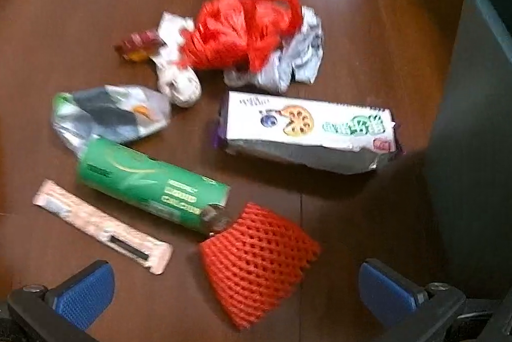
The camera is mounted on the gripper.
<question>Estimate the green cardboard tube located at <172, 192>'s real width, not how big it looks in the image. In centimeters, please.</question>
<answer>around 4.3 cm</answer>
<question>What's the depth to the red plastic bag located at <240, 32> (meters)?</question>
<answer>around 0.369 m</answer>
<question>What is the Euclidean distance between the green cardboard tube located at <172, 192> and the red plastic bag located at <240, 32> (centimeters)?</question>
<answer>around 17.6 cm</answer>
